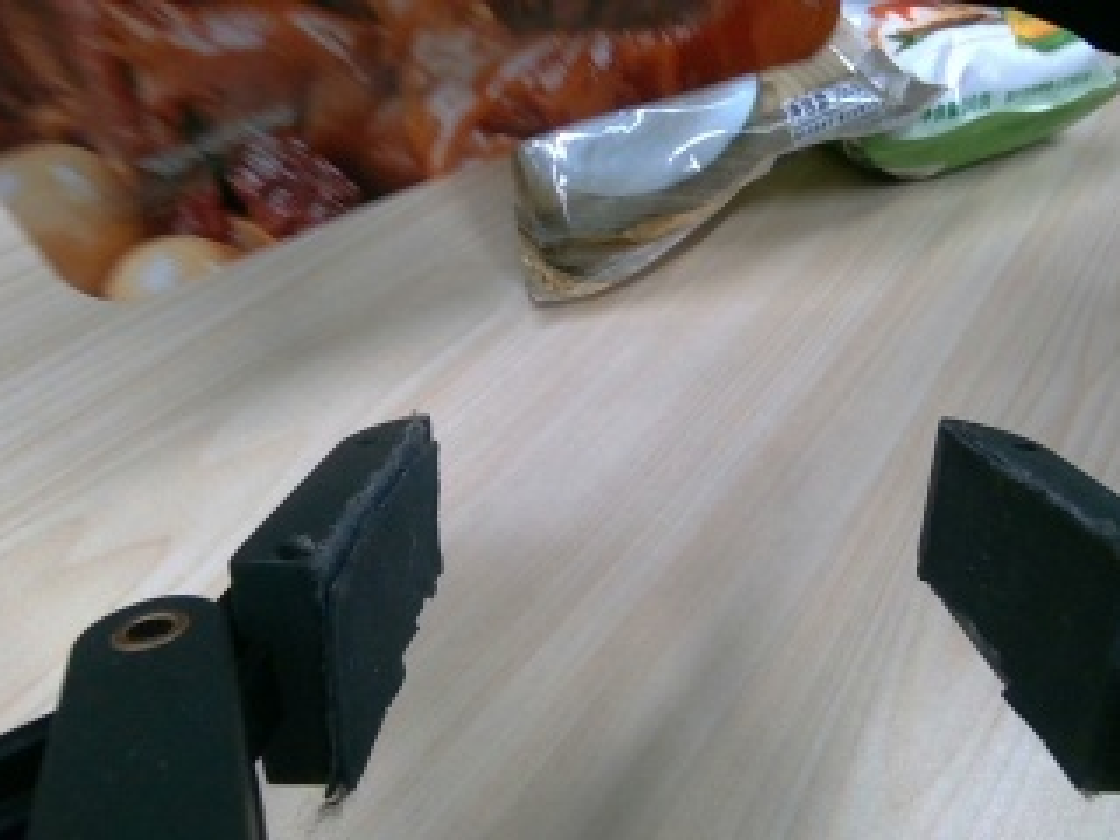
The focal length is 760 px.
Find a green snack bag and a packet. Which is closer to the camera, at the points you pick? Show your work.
Green snack bag: at (1027, 78), depth ≈ 27.8 cm
Packet: at (628, 176), depth ≈ 24.5 cm
Compare the depths: 24.5 < 27.8
Answer: packet
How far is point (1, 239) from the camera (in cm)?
25.1
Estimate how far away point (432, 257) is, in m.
0.257
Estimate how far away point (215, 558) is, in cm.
18.4
